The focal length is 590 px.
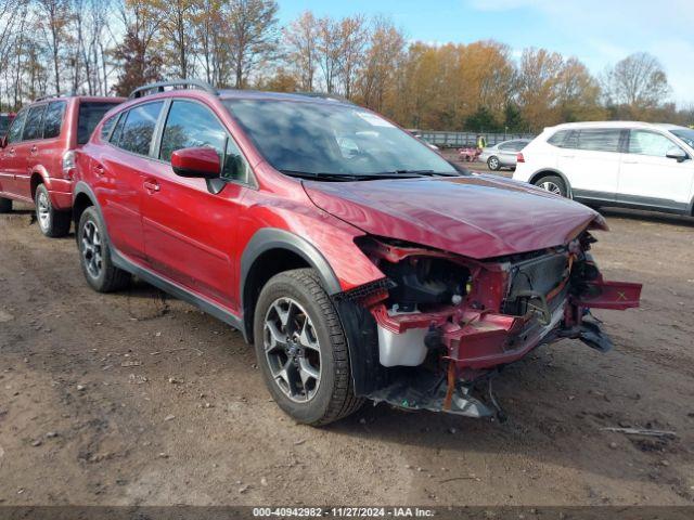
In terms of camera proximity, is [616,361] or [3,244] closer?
[616,361]

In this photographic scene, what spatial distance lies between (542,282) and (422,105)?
63.2 metres

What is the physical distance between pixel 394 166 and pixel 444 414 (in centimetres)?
165

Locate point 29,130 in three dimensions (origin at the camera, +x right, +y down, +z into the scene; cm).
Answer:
(-460, -188, 859)

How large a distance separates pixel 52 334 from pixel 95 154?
1707mm

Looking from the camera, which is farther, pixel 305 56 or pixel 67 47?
pixel 305 56

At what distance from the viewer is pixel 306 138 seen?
12.5 ft

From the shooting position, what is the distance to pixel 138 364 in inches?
154

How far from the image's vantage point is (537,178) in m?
11.6

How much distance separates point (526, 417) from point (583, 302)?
846 millimetres

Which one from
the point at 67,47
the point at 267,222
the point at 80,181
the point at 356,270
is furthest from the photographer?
the point at 67,47

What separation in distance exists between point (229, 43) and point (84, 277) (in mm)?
33804

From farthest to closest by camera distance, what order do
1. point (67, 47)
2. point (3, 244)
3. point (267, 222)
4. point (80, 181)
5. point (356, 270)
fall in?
1. point (67, 47)
2. point (3, 244)
3. point (80, 181)
4. point (267, 222)
5. point (356, 270)

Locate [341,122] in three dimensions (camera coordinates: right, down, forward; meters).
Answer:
(-0.04, -0.97, 4.20)

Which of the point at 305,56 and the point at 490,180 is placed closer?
the point at 490,180

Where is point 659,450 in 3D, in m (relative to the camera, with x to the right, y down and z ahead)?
(1.63, 0.99, 3.09)

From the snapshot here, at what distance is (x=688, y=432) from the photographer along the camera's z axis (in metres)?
3.27

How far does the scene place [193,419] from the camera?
3236mm

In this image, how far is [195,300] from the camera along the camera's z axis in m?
3.98

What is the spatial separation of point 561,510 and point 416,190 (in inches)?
69.9

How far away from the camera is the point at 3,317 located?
4.72m

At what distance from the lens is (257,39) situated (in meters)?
37.7

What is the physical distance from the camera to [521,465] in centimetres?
289
